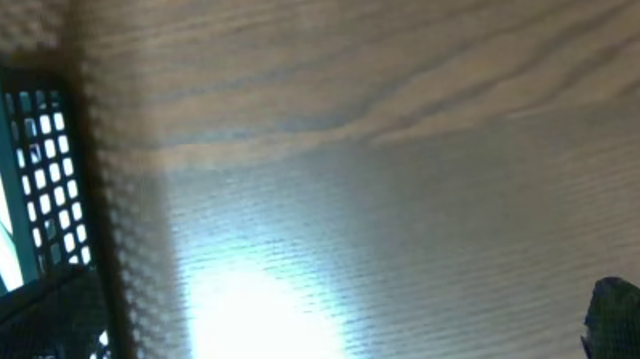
1. To grab the black basket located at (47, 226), do I steer left or right?
left
2. How far forward must the end effector still travel before its fingertips draw even with the black basket, in centimetres?
12.7
